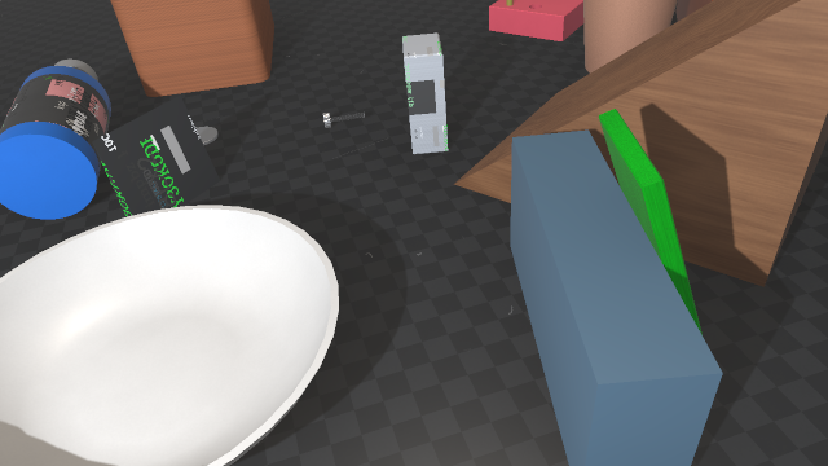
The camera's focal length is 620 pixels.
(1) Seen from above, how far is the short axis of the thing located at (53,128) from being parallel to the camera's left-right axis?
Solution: about 13 degrees
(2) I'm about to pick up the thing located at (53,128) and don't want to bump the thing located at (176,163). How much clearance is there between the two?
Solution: about 1.0 inches
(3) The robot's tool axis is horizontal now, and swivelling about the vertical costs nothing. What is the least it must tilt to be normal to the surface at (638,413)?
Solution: about 0 degrees
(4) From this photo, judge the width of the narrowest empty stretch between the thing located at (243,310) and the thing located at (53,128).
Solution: about 2.7 inches
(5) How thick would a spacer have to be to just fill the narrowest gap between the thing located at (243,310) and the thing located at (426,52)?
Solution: about 4.4 inches
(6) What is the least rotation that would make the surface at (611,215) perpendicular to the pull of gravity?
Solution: about 0 degrees
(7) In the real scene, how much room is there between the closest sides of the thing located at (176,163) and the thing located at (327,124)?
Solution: about 3.0 inches
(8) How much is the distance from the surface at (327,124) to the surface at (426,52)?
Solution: about 3.7 inches
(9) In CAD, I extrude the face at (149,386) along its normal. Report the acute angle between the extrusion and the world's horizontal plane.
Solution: about 90 degrees
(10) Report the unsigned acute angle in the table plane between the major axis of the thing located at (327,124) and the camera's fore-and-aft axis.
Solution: about 84 degrees
